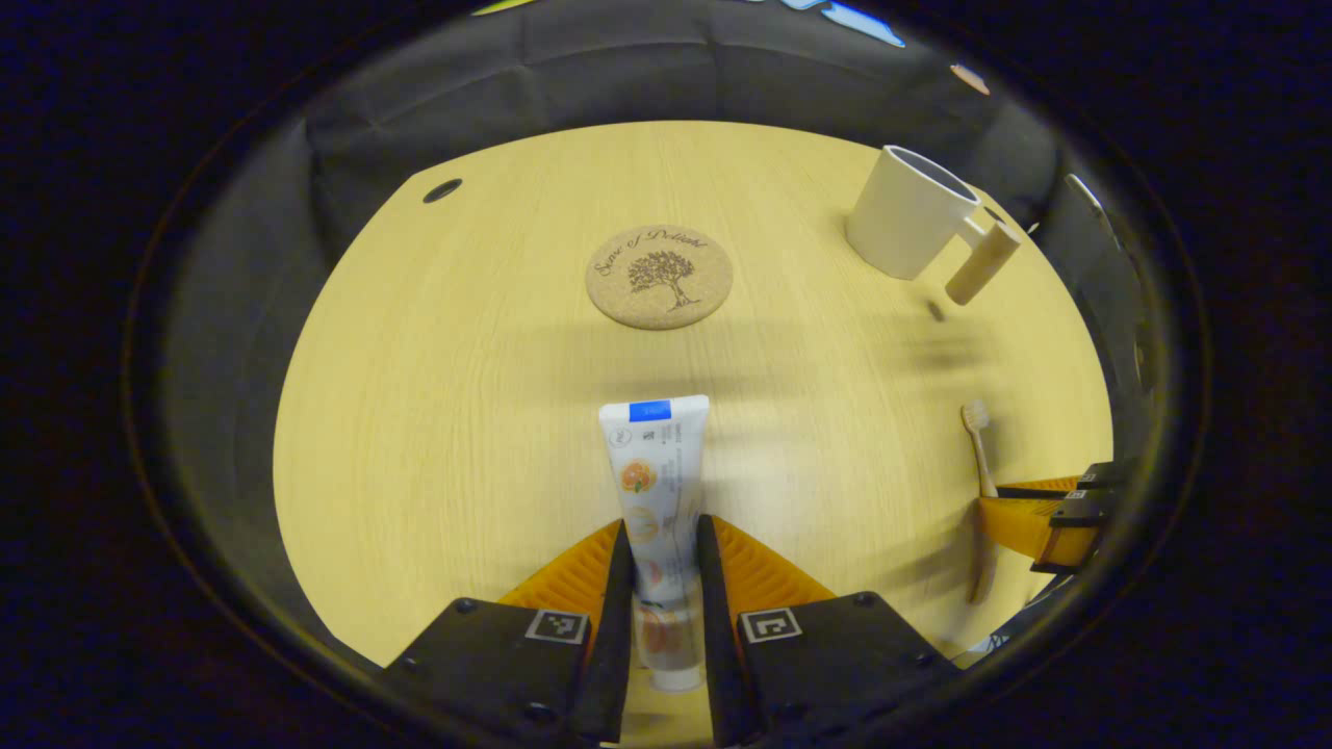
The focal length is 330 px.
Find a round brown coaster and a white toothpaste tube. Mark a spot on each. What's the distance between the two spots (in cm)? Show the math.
Round brown coaster: at (659, 268), depth ≈ 19.2 cm
White toothpaste tube: at (654, 428), depth ≈ 9.5 cm
Offset across the image ≈ 9.2 cm
Depth offset = 19.2 − 9.5 = 9.7 cm
Total distance = √(offset across the image² + depth offset²) = √(9.2² + 9.7²) = 13.4 cm
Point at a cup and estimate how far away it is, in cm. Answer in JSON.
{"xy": [918, 204], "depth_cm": 13.3}
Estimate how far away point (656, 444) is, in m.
0.097
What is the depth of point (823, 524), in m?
0.135
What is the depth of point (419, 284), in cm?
20.1
